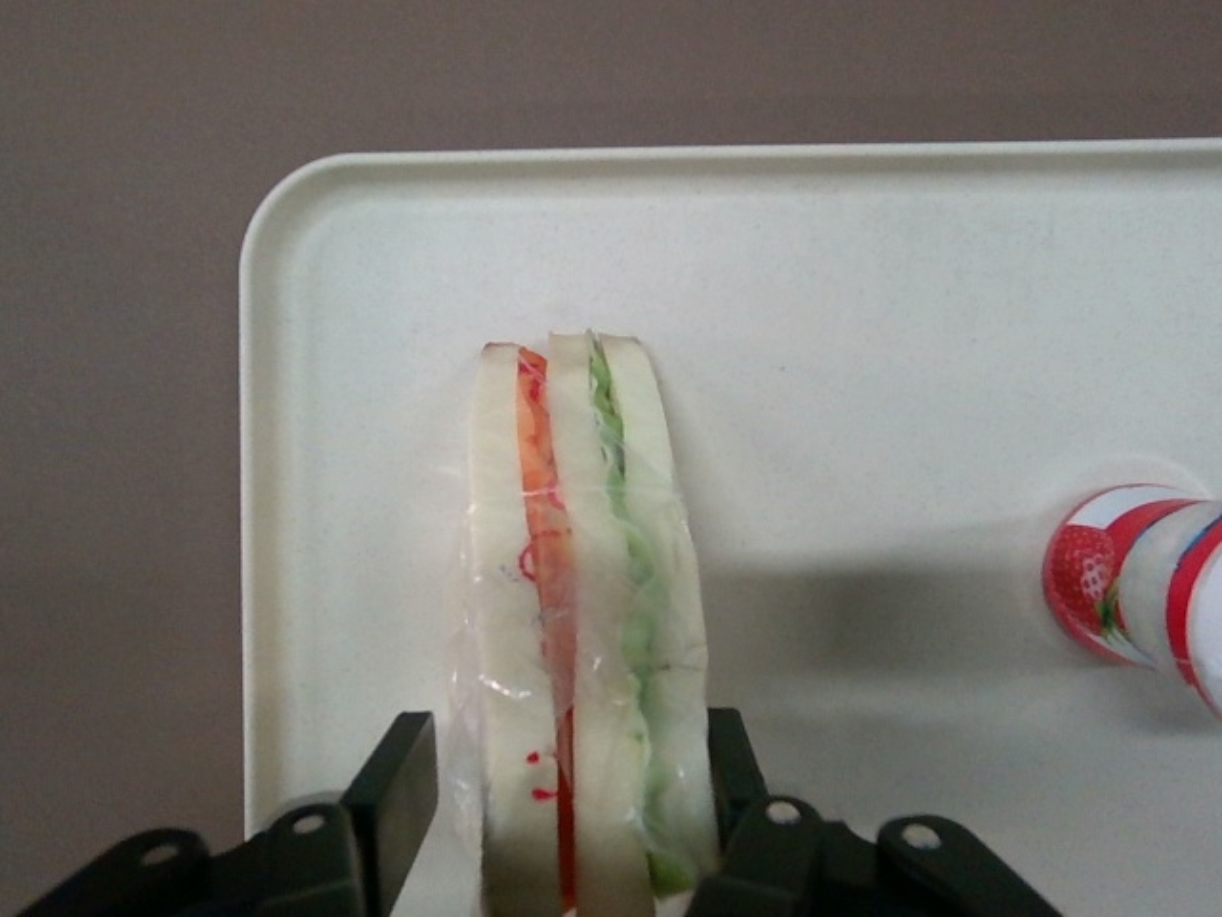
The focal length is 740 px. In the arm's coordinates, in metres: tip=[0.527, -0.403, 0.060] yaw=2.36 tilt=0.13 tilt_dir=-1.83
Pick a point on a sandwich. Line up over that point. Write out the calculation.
Sandwich: at (573, 612)
Going straight down, the gripper lands at: (561, 706)
Gap right in the picture ≈ 0.006 m
Gap up in the picture ≈ 0.025 m
Picture right, in the arm's axes = (cos(yaw), sin(yaw)) = (cos(2.36), sin(2.36)) = (-0.710, 0.704)
Picture up, in the arm's axes = (-sin(yaw), cos(yaw)) = (-0.704, -0.710)
Move = gap right × picture right + gap up × picture up = 0.006 × (-0.710, 0.704) + 0.025 × (-0.704, -0.710) = (-0.022, -0.014) m
Goal = tip + move = (0.527, -0.403) + (-0.022, -0.014) = (0.505, -0.417) m
Length of the move = √((-0.022)² + (-0.014)²) = 0.026 m
Lined up to begin with (within 0.02 m)? 0.026 ≥ 0.02, so no
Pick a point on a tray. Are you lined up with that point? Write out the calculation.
Tray: at (860, 289)
Going straight down, the gripper lands at: (561, 706)
Gap right in the picture ≈ 0.080 m
Gap up in the picture ≈ 0.100 m
Picture right, in the arm's axes = (cos(yaw), sin(yaw)) = (cos(2.36), sin(2.36)) = (-0.710, 0.704)
Picture up, in the arm's axes = (-sin(yaw), cos(yaw)) = (-0.704, -0.710)
Move = gap right × picture right + gap up × picture up = 0.080 × (-0.710, 0.704) + 0.100 × (-0.704, -0.710) = (-0.127, -0.015) m
Goal = tip + move = (0.527, -0.403) + (-0.127, -0.015) = (0.400, -0.418) m
Length of the move = √((-0.127)² + (-0.015)²) = 0.128 m
Lined up (within 0.02 m)? 0.128 ≥ 0.02, so no
